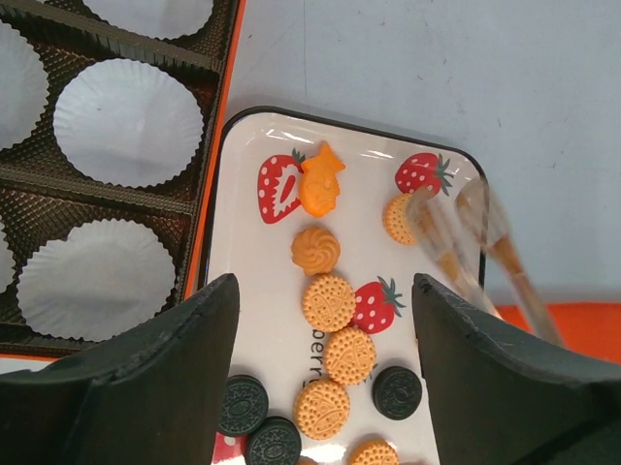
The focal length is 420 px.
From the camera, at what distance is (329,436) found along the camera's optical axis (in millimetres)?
342

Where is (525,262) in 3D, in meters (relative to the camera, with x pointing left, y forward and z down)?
(-0.232, 0.439, 0.032)

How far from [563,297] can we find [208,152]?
1.349 feet

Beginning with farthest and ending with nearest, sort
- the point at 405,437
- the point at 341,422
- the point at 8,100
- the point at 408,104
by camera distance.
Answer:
1. the point at 408,104
2. the point at 405,437
3. the point at 341,422
4. the point at 8,100

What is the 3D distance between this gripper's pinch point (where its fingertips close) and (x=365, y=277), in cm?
23.0

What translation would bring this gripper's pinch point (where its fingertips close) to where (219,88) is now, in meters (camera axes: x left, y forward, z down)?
(0.070, 0.151, -0.121)

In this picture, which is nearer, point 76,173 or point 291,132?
point 76,173

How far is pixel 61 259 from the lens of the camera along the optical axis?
298 millimetres

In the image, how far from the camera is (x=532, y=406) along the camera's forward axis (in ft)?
0.198

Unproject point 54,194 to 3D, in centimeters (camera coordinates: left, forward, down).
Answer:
(17.5, 29.2, -2.6)

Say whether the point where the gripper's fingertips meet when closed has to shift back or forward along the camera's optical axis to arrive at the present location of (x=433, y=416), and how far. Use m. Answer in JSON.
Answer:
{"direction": "back", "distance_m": 0.030}

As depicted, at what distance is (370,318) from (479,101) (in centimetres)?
25.5

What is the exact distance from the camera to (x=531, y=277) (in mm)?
440

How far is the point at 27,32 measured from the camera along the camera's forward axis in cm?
28.7

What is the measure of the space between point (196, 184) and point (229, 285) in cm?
20.3

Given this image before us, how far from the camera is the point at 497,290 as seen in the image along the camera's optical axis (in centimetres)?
42.4

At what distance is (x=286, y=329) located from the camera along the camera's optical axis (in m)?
0.346

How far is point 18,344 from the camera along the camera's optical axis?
0.846 ft

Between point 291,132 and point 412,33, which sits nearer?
point 291,132

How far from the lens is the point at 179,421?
91 mm

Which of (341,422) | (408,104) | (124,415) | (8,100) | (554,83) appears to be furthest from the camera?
(554,83)

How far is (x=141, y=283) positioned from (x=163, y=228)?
0.044 metres

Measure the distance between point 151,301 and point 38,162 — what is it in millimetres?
124

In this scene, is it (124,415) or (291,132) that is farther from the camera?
(291,132)

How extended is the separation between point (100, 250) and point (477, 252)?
0.339 m

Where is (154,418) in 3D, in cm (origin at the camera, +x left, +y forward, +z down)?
(2.9, 7.8, 3.5)

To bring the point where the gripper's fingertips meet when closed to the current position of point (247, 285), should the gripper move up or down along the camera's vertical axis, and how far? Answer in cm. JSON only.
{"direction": "down", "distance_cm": 2.4}
